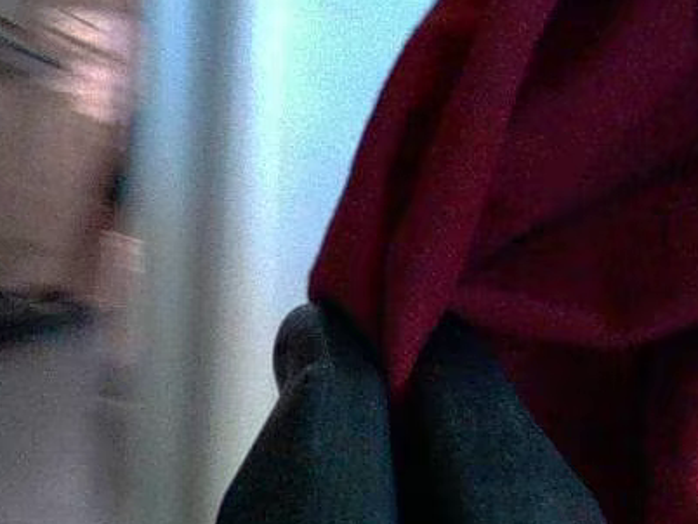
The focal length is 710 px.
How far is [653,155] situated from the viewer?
0.08 metres

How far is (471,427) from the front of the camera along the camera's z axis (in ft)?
0.22

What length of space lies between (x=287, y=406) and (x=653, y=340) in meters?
0.05

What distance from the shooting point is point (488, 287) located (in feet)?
0.27

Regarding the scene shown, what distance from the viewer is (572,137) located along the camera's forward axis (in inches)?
3.14

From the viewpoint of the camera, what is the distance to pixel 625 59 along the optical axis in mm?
78

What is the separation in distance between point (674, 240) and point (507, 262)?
0.02 meters

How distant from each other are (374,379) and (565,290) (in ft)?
0.09

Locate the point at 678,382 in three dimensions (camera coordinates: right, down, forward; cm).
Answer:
(4.0, 1.5, 8.7)

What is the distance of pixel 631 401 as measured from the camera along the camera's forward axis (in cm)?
9.0

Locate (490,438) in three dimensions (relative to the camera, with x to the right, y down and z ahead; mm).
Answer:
(13, 16, 65)

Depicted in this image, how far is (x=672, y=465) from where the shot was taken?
0.09 meters

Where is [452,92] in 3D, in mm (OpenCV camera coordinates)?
(10, -17, 72)

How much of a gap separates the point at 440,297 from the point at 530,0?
0.03 meters

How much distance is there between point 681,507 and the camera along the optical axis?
8.8 cm

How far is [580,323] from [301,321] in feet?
0.11

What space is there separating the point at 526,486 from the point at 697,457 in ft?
0.12

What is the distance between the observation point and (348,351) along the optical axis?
7.2 cm
